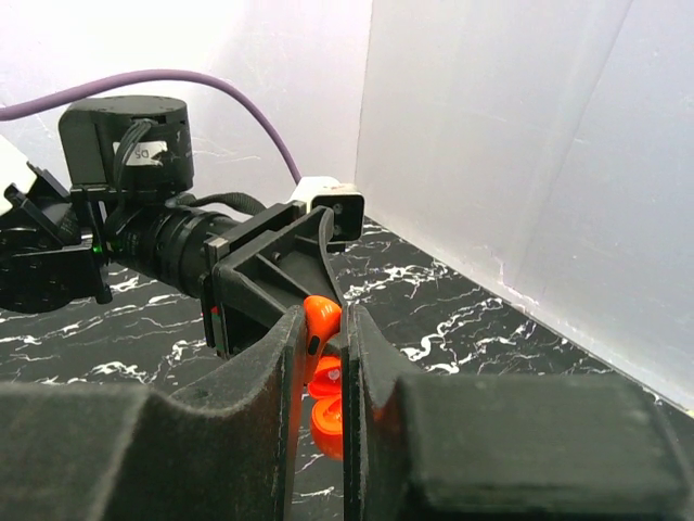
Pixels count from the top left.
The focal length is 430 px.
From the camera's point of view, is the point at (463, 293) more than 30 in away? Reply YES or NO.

NO.

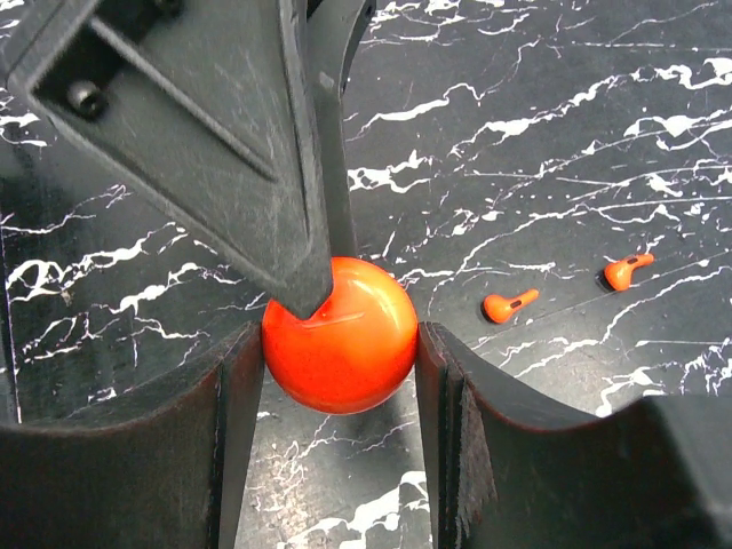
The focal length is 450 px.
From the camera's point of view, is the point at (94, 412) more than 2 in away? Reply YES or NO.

YES.

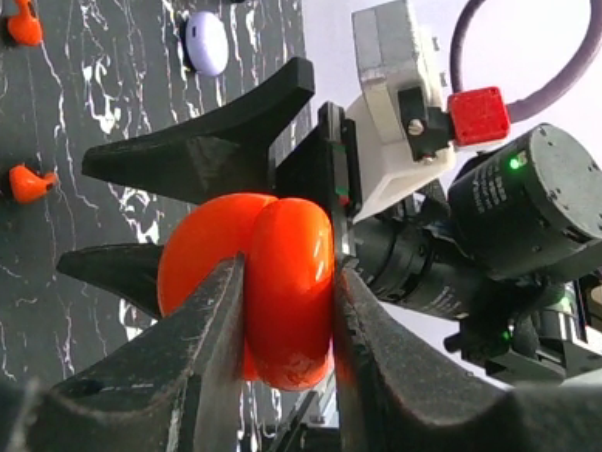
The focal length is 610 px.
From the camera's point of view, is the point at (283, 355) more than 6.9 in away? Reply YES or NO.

NO.

